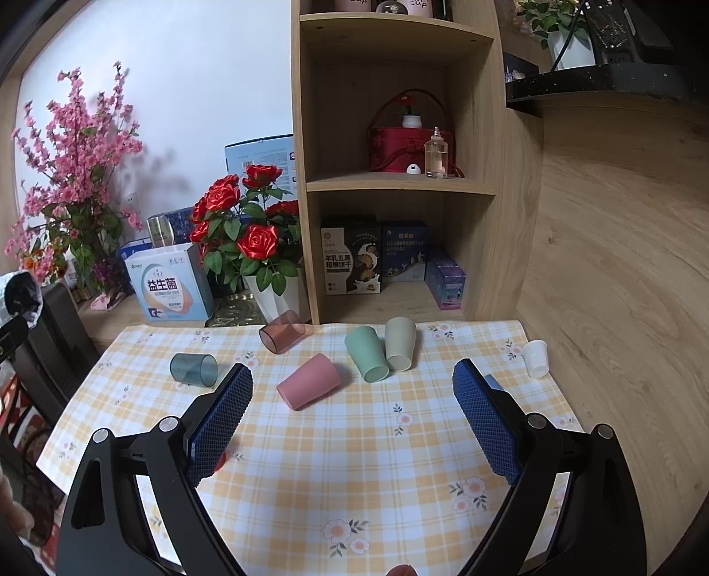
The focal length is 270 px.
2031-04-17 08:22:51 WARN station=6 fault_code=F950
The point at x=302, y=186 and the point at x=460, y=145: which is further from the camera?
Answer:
the point at x=460, y=145
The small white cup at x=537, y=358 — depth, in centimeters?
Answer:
47.9cm
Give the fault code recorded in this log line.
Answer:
The fault code is F950.
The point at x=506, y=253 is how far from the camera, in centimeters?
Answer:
58.2cm
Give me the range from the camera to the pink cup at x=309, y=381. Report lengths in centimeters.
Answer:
46.5cm
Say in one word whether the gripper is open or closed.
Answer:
Open
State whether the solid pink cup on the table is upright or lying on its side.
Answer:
It is lying on its side.
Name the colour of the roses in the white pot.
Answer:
The roses are red.
